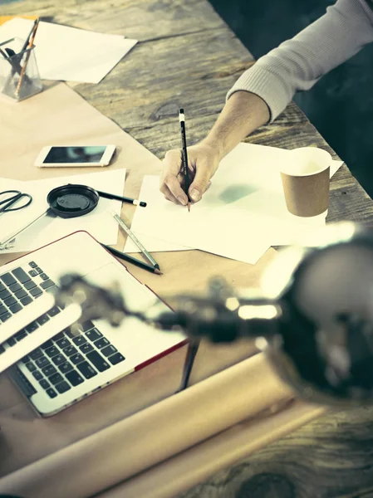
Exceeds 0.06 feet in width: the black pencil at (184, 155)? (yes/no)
no
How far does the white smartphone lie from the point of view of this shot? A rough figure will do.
Somewhere near 5 feet.
